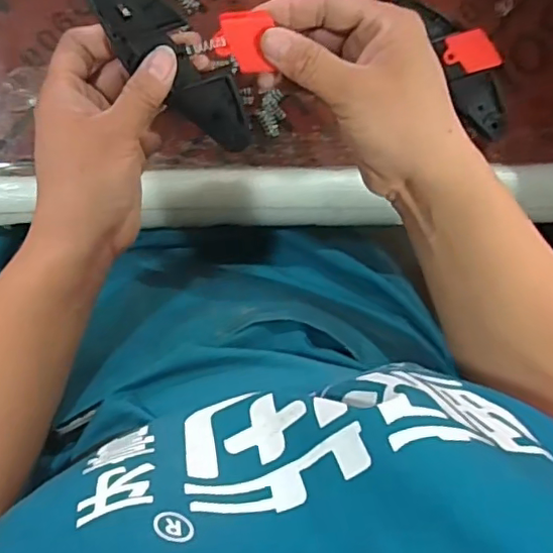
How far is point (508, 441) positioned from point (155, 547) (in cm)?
12.5

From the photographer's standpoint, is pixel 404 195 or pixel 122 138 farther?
pixel 404 195

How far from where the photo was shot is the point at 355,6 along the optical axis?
12.38 inches

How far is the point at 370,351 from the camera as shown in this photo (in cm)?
37.0

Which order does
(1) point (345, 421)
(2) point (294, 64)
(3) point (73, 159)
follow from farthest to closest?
(2) point (294, 64)
(3) point (73, 159)
(1) point (345, 421)

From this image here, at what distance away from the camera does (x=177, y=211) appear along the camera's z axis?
443mm

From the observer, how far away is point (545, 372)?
0.335m

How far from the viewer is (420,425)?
194mm

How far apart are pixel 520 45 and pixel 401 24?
0.219 meters

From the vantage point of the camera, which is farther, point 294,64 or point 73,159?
point 294,64

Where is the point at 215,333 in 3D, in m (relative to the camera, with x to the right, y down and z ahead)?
(-0.039, 0.035, 0.348)

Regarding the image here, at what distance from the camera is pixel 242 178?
1.450ft

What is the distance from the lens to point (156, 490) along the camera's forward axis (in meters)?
0.198

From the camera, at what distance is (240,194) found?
17.47 inches

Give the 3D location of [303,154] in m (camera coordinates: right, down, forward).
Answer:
(0.018, -0.095, 0.466)

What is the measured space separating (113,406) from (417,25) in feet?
0.832

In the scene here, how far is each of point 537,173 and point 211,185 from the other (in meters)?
0.262

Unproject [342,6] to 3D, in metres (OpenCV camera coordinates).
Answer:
(0.032, -0.142, 0.316)

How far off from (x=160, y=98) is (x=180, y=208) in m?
0.142

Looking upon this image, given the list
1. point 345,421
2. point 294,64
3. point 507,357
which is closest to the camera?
point 345,421

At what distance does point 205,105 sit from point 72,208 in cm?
10.5

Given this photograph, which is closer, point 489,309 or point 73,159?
point 73,159

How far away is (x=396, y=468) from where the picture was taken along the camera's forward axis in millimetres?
188
